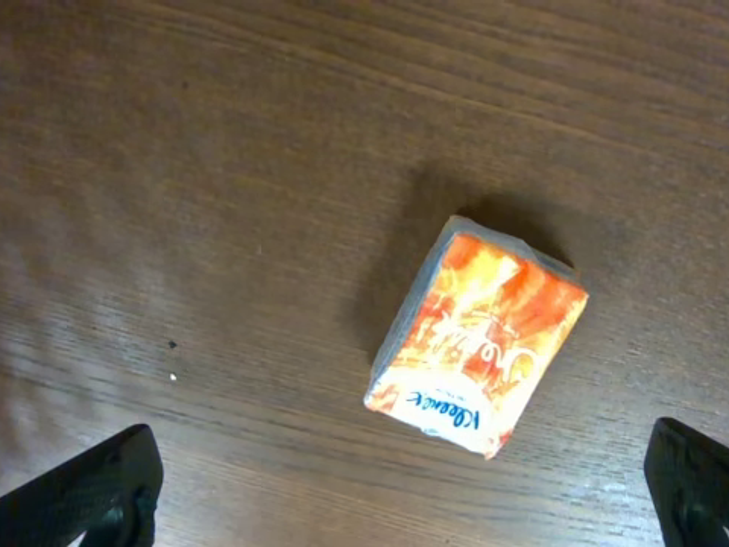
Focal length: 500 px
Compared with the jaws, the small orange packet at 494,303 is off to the right.
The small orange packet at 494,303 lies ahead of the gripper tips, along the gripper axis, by 2.9in.
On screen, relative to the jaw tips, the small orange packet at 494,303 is higher.
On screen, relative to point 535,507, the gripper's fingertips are higher.
